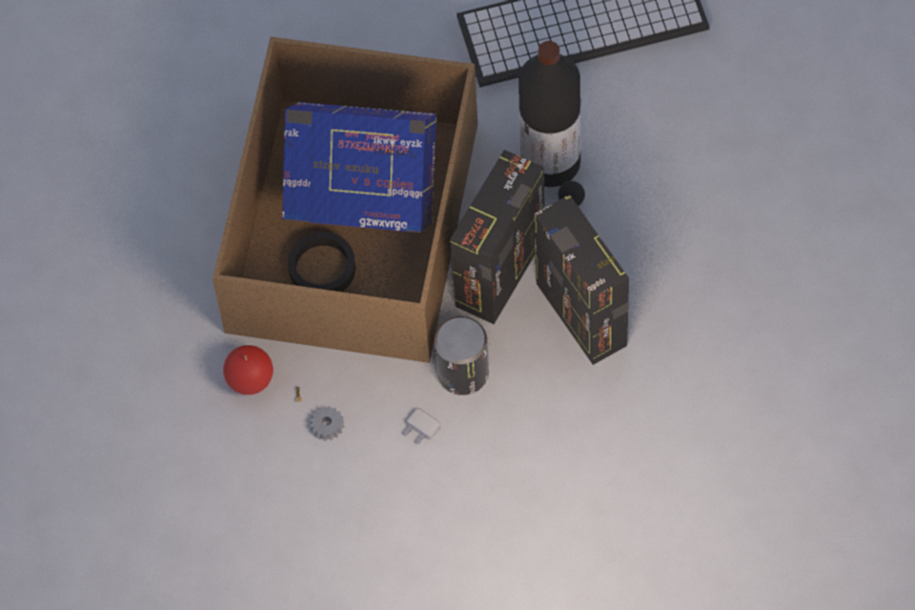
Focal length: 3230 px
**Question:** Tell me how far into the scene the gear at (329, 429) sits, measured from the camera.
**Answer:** 4.54 meters.

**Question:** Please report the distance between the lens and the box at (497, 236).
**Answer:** 4.45 meters.

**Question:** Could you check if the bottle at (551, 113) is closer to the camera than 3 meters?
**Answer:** No.

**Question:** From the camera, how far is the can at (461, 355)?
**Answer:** 4.48 meters.

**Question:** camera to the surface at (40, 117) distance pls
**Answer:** 4.81 meters.

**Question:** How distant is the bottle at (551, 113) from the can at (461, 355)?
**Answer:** 0.37 meters.

